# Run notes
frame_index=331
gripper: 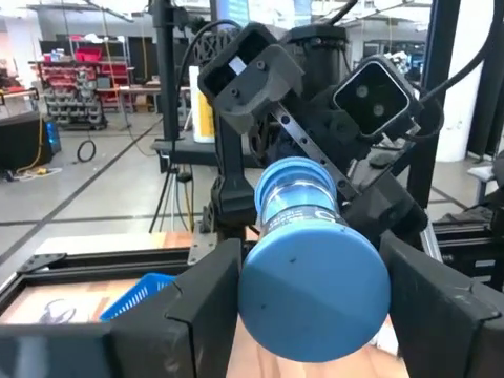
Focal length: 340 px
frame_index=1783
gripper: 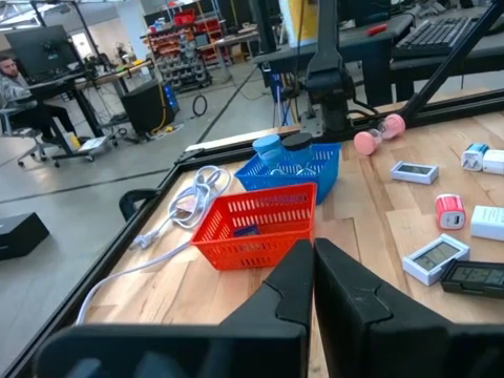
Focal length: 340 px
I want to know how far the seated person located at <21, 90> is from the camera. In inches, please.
144.1
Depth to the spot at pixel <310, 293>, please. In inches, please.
2.7
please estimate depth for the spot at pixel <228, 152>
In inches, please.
30.9
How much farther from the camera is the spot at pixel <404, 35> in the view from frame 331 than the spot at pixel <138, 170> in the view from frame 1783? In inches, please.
20.9
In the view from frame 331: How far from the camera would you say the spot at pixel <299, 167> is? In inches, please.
6.3
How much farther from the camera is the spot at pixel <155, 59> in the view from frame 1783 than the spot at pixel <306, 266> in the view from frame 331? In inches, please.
187.9
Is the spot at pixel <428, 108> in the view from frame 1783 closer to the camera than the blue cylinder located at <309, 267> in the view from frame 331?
no
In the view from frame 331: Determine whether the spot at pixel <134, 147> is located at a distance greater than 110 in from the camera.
yes
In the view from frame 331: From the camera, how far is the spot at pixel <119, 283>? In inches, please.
24.5
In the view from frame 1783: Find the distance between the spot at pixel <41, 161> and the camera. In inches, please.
187.3
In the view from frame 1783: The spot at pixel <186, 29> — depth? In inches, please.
188.5
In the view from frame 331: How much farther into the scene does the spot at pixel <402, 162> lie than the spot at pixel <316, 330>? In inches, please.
20.4
